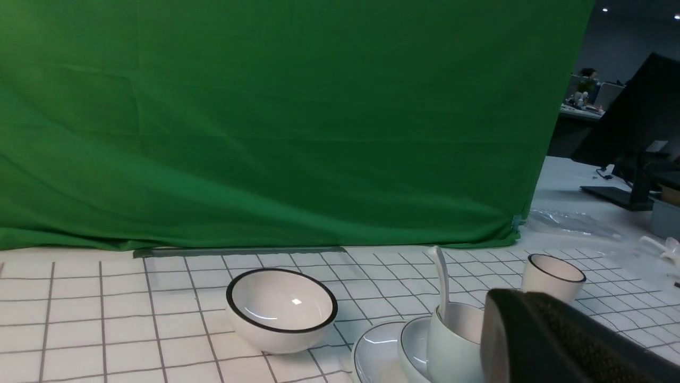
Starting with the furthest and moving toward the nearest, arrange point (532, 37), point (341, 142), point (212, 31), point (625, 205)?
point (625, 205), point (532, 37), point (341, 142), point (212, 31)

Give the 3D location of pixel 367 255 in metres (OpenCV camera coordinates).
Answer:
(0.039, 0.088, 0.725)

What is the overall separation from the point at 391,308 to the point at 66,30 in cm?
48.2

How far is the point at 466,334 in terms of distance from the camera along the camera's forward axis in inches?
18.66

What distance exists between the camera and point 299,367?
466mm

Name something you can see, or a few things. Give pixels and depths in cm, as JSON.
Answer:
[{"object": "cup", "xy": [447, 346], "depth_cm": 42.8}, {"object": "spoon", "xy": [441, 277], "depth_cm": 46.0}]

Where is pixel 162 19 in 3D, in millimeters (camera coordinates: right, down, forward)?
(-200, -198, 537)

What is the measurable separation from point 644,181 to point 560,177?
0.232 meters

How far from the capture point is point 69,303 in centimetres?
48.3

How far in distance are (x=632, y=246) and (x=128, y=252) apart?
0.998 metres

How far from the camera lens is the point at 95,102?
0.553 meters

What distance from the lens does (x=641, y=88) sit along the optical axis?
136.5 cm

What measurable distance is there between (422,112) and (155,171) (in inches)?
15.54

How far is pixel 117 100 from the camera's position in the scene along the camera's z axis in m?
0.562

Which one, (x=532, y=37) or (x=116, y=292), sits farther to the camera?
(x=532, y=37)

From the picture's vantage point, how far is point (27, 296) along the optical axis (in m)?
0.479

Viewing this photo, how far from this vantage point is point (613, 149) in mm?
1460

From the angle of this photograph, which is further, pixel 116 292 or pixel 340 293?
pixel 340 293
